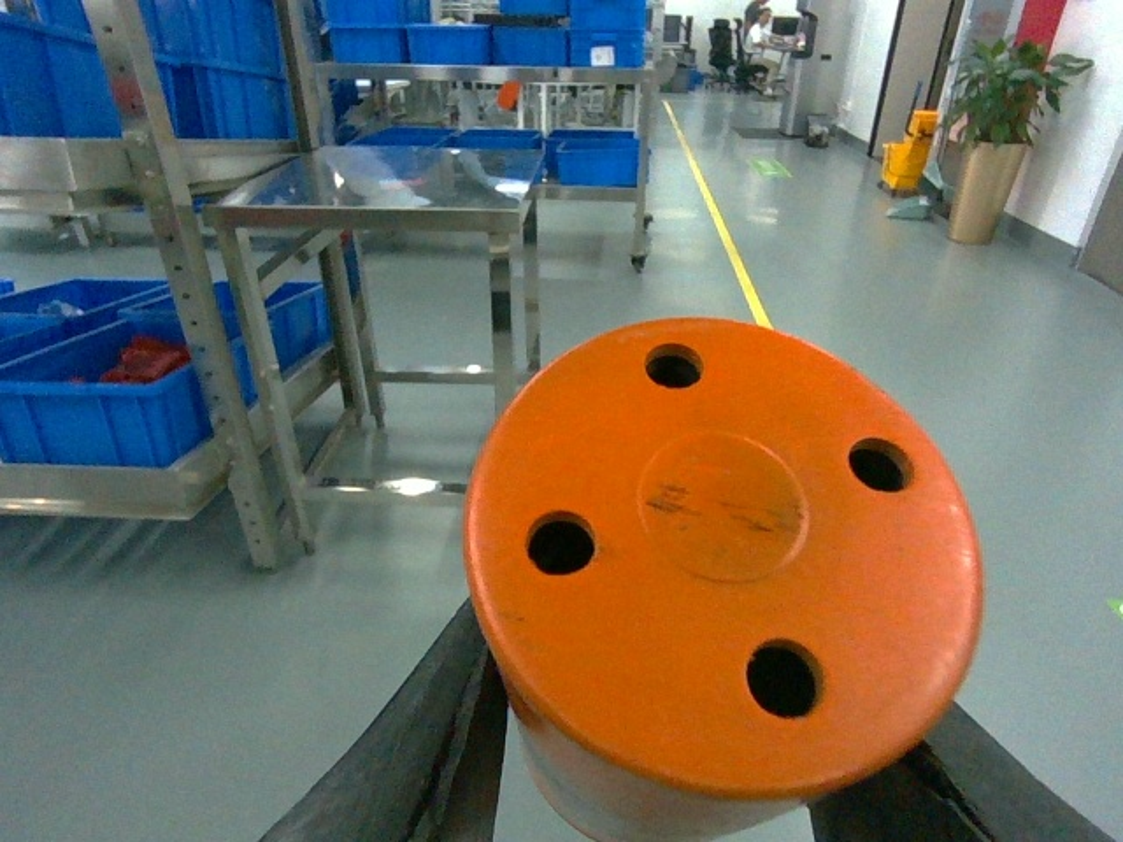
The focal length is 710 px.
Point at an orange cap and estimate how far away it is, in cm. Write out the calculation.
Position in the image: (723, 562)
Endpoints: (479, 456), (967, 665)
Size in the image = √((967 - 479)² + (665 - 456)²) = 531 px
Actual size ≈ 5.0 cm
Distance = focal length · actual size / size in the image = 710 · 5.0 / 531 = 6.7 cm
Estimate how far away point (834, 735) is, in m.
0.064
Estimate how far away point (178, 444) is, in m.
1.296
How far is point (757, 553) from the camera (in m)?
0.064
